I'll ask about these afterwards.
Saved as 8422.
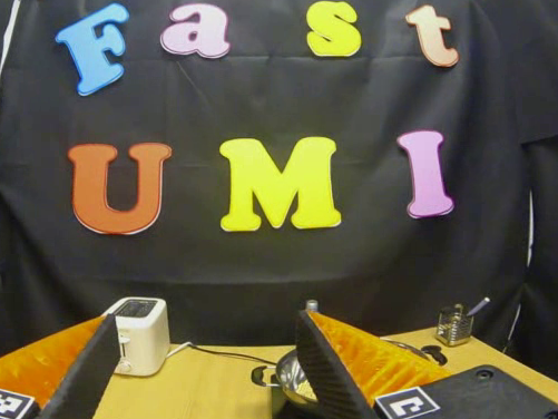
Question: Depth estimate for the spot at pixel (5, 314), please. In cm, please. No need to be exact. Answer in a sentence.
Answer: The distance from the camera to the spot at pixel (5, 314) comes out to 82 centimeters.

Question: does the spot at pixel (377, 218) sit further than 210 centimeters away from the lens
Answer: No

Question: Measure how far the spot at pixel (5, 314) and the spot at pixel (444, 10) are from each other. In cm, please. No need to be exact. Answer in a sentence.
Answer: The spot at pixel (5, 314) and the spot at pixel (444, 10) are 198 centimeters apart.

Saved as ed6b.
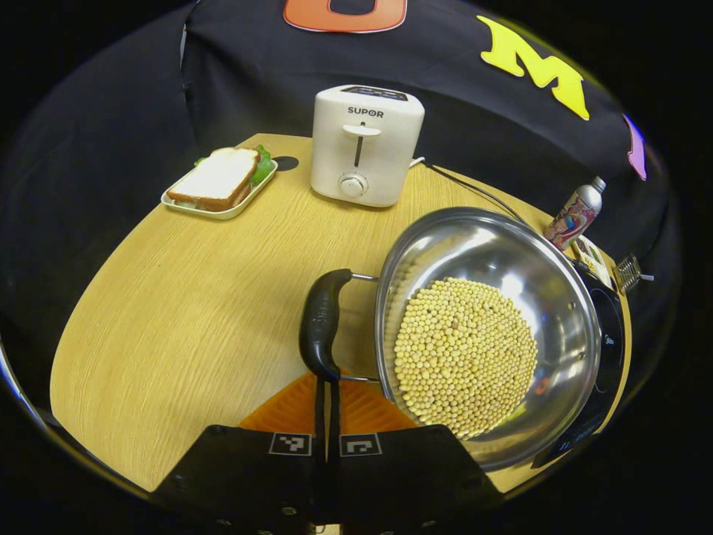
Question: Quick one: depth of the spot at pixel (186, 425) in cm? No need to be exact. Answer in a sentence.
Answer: The spot at pixel (186, 425) is at a depth of 11 centimeters.

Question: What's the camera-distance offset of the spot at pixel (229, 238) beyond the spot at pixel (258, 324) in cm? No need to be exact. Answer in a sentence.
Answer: Behind the spot at pixel (258, 324), at a greater camera distance, sits the spot at pixel (229, 238), by 5 centimeters.

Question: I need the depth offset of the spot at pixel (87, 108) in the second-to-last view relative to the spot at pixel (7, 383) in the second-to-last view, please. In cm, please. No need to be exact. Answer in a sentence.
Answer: Compared with the spot at pixel (7, 383) in the second-to-last view, the spot at pixel (87, 108) in the second-to-last view is farther from the lens by 89 centimeters.

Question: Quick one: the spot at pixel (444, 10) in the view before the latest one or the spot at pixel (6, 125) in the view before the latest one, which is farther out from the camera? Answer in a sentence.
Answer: Between the spot at pixel (6, 125) in the view before the latest one and the spot at pixel (444, 10) in the view before the latest one, the object deeper in the scene is the spot at pixel (444, 10) in the view before the latest one.

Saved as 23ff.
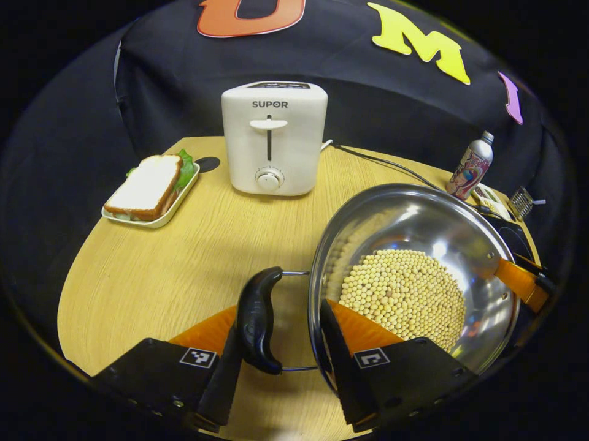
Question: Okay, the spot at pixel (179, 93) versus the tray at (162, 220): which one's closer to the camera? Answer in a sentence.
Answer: Looking at the spot at pixel (179, 93) and the tray at (162, 220), the camera sits closer to the tray at (162, 220).

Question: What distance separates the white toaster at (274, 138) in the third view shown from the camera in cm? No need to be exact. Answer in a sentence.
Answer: From the lens, the white toaster at (274, 138) in the third view shown is about 19 centimeters away.

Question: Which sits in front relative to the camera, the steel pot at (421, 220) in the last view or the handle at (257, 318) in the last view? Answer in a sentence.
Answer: Checking the steel pot at (421, 220) in the last view against the handle at (257, 318) in the last view, the one with less depth is the handle.

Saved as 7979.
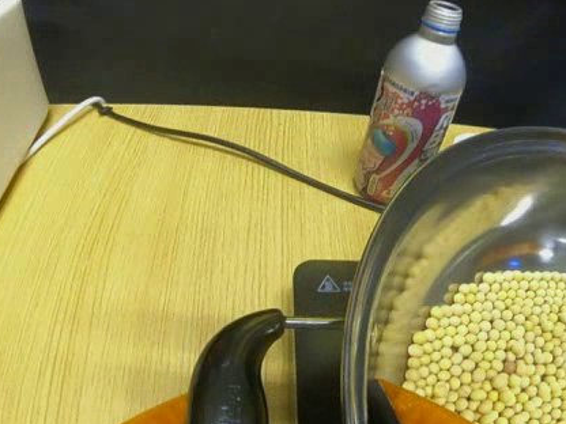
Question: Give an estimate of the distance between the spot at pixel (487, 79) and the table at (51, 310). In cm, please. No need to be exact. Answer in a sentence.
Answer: A straight line from the spot at pixel (487, 79) to the table at (51, 310) would be 56 centimeters long.

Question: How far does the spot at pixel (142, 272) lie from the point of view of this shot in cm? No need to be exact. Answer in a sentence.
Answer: The spot at pixel (142, 272) sits 29 centimeters from the camera.

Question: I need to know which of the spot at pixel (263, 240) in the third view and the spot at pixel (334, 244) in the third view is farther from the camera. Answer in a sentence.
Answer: As for the spot at pixel (263, 240) in the third view and the spot at pixel (334, 244) in the third view, the farther away is the spot at pixel (263, 240) in the third view.

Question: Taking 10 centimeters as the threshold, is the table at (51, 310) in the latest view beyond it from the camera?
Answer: Yes

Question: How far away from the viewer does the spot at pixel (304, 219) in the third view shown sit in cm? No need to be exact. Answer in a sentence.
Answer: The distance from the camera to the spot at pixel (304, 219) in the third view shown comes out to 24 centimeters.

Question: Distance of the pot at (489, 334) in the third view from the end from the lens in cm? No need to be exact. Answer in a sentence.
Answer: Judging by eye, the pot at (489, 334) in the third view from the end is 20 centimeters from the camera.

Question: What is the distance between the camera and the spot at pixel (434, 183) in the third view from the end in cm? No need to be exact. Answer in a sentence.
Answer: The spot at pixel (434, 183) in the third view from the end has a depth from the camera of 37 centimeters.

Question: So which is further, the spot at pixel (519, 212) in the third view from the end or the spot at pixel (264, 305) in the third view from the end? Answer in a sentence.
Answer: Between the spot at pixel (519, 212) in the third view from the end and the spot at pixel (264, 305) in the third view from the end, the object deeper in the scene is the spot at pixel (519, 212) in the third view from the end.

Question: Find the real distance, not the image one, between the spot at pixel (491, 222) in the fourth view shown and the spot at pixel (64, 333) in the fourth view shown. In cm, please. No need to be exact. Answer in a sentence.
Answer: The direct distance between the spot at pixel (491, 222) in the fourth view shown and the spot at pixel (64, 333) in the fourth view shown works out to 27 centimeters.

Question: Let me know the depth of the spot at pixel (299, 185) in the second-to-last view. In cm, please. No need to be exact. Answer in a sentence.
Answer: The picture puts the spot at pixel (299, 185) in the second-to-last view at a depth of 24 centimeters.

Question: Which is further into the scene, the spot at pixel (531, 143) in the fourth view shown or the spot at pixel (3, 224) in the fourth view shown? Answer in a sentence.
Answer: Seen from the camera, of the spot at pixel (531, 143) in the fourth view shown and the spot at pixel (3, 224) in the fourth view shown the further one is the spot at pixel (3, 224) in the fourth view shown.

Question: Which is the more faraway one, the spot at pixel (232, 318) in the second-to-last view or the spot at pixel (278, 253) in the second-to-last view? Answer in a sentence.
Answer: Of the spot at pixel (232, 318) in the second-to-last view and the spot at pixel (278, 253) in the second-to-last view, the one farther from the camera is the spot at pixel (278, 253) in the second-to-last view.

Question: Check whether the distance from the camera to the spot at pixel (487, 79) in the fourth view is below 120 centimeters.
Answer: Yes

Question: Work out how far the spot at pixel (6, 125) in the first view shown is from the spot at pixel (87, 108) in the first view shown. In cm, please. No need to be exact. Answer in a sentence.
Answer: The spot at pixel (6, 125) in the first view shown and the spot at pixel (87, 108) in the first view shown are 30 centimeters apart.

